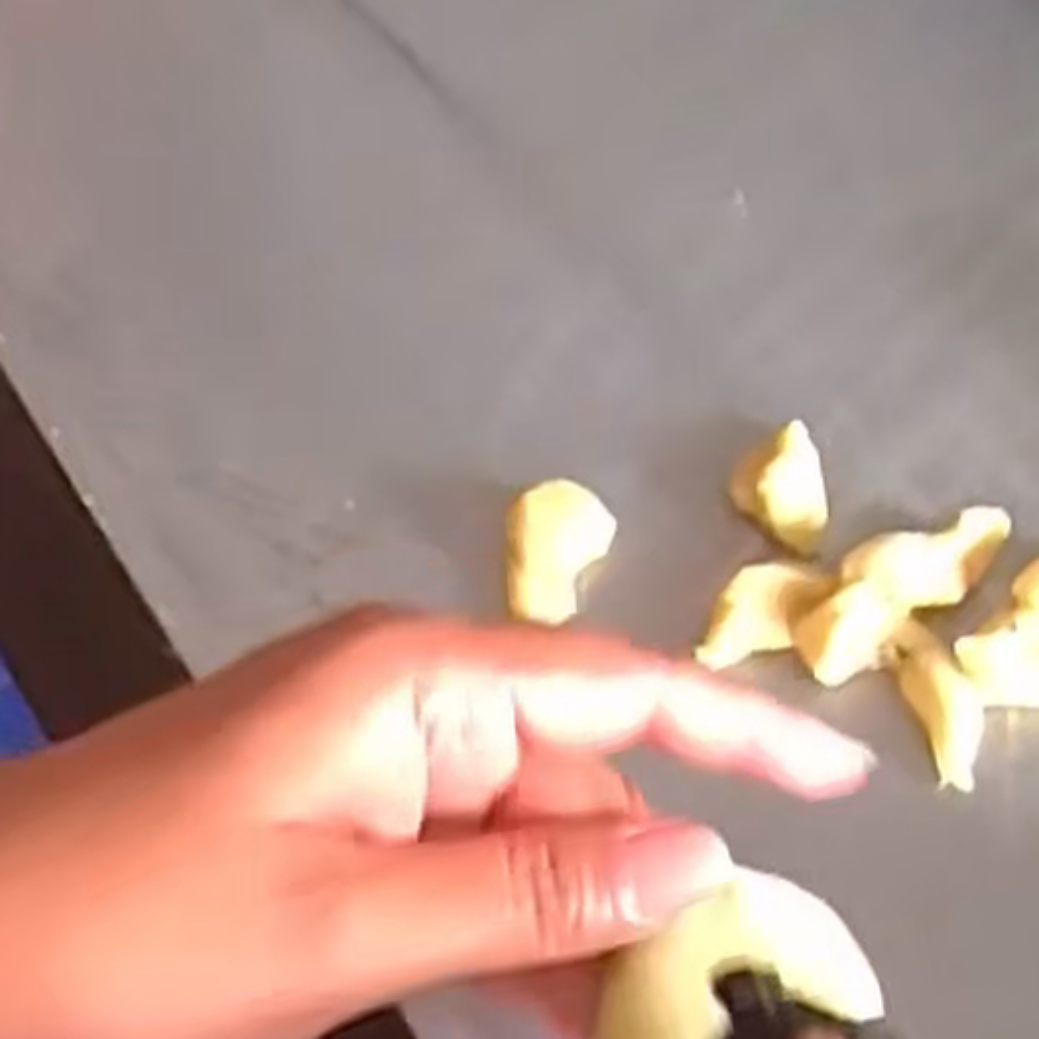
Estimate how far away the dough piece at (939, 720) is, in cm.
35.0
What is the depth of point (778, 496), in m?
0.38
